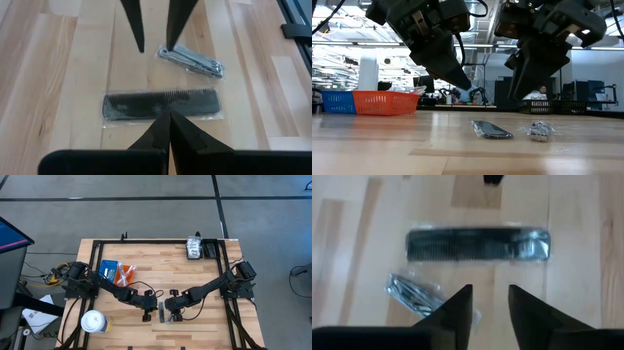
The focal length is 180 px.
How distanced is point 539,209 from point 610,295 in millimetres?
90

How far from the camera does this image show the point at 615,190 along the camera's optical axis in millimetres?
148

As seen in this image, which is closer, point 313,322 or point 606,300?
point 606,300

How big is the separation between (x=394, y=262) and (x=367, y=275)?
2.7 centimetres

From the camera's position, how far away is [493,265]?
14.8 centimetres

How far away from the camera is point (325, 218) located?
0.567ft

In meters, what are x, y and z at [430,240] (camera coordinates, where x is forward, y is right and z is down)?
(0.158, -0.033, -0.020)

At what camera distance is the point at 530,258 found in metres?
0.146

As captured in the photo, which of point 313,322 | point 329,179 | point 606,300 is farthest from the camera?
point 329,179

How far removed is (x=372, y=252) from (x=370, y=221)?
0.101 feet

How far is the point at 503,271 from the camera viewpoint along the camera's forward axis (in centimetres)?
14.6

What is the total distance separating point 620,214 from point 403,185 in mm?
197

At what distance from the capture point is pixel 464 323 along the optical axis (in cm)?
7.4

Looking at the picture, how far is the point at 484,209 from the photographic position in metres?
0.158

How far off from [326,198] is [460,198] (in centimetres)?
13.3

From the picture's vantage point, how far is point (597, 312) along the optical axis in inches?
5.21

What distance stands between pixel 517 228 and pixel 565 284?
0.061 meters

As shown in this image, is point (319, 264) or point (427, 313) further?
point (319, 264)

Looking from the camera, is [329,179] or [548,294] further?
[329,179]

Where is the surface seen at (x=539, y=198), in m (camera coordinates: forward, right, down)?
(0.154, 0.063, -0.057)

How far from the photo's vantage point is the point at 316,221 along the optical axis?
0.568 ft

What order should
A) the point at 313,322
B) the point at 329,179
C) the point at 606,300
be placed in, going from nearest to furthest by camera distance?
the point at 606,300, the point at 313,322, the point at 329,179

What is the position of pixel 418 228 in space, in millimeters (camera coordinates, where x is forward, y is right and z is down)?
(161, -45, -31)
